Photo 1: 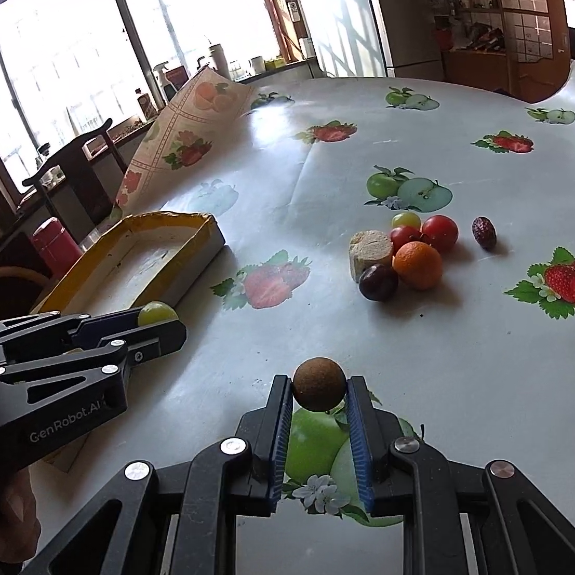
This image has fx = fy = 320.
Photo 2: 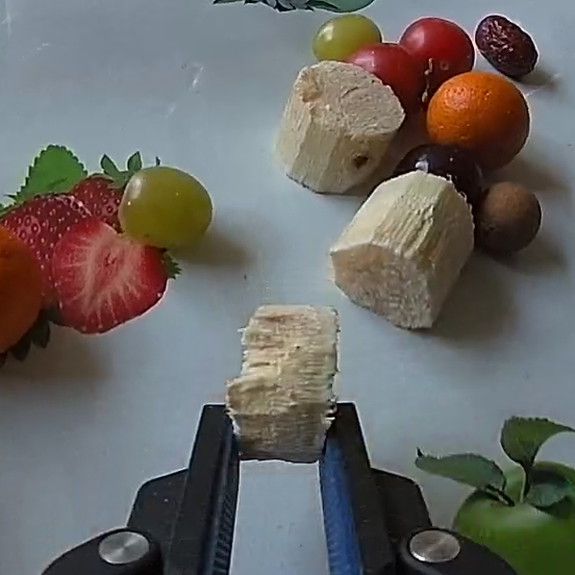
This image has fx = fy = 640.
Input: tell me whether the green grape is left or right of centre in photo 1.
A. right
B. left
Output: A
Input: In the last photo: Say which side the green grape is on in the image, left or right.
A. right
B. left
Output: B
